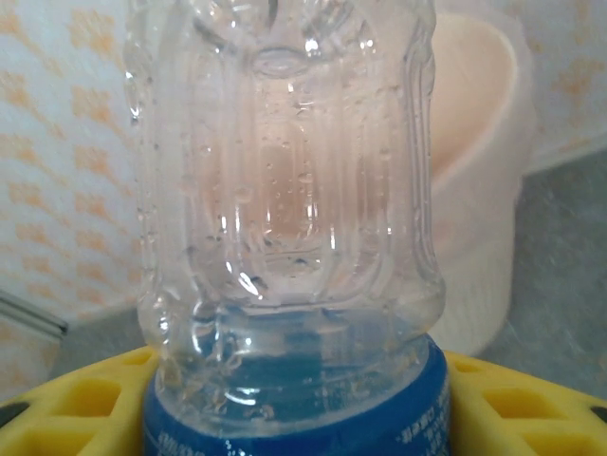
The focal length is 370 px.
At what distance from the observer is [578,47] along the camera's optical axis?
0.441 m

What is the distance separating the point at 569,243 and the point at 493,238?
25.0 centimetres

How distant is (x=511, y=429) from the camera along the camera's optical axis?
5.7 cm

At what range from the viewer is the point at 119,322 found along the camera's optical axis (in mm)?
742

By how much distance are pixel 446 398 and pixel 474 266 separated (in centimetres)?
23.4

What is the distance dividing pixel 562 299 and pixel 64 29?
62.9cm

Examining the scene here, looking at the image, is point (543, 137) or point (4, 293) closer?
point (543, 137)

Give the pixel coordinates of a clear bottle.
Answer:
(285, 209)

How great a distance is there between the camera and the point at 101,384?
71 millimetres

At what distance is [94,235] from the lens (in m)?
0.648

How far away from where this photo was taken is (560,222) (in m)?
0.465

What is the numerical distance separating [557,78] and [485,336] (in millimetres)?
340

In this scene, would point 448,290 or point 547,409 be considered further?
point 448,290

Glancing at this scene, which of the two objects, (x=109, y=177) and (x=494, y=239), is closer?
(x=494, y=239)

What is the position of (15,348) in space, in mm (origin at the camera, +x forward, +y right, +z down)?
(767, -609, 257)

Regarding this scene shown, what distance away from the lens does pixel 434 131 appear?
0.417 metres

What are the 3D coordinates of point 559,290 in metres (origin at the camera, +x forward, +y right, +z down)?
(0.419, 0.287, 0.074)

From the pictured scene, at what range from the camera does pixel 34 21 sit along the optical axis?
39.8cm
